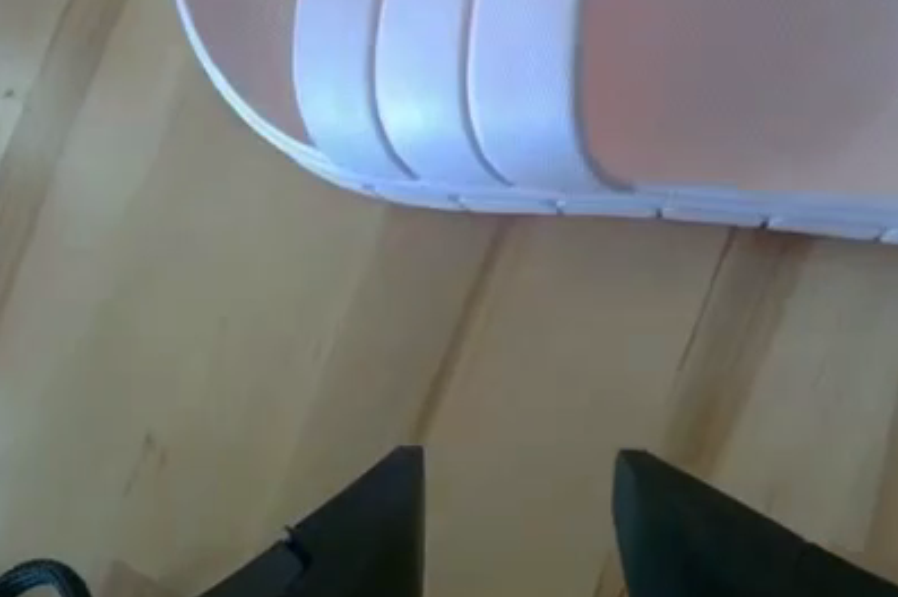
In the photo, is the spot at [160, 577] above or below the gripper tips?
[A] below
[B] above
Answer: [A] below
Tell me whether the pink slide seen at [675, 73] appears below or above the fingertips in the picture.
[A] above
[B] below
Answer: [A] above
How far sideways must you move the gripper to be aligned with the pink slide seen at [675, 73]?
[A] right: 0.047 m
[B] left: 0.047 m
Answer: [A] right: 0.047 m
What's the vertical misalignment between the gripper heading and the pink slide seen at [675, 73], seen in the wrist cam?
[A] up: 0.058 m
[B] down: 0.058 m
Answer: [A] up: 0.058 m
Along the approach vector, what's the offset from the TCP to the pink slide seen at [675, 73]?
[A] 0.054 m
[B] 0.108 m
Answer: [B] 0.108 m
